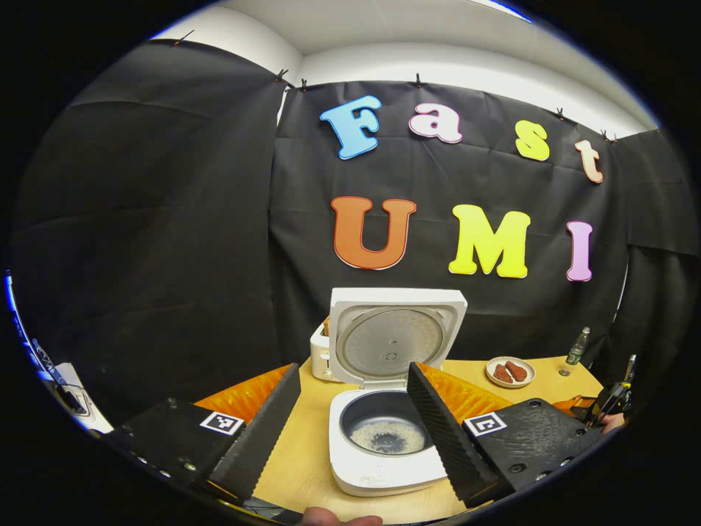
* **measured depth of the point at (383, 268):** 84.0 centimeters
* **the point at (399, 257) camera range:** 82.5 centimeters
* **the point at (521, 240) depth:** 71.1 centimeters
